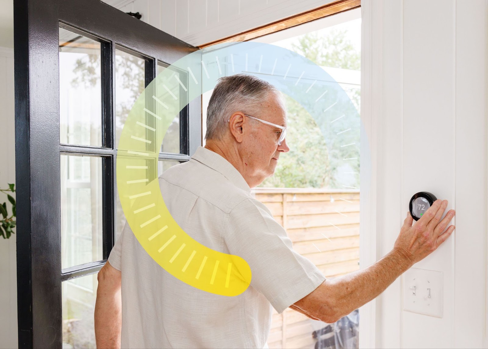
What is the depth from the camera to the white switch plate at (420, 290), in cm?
98.6
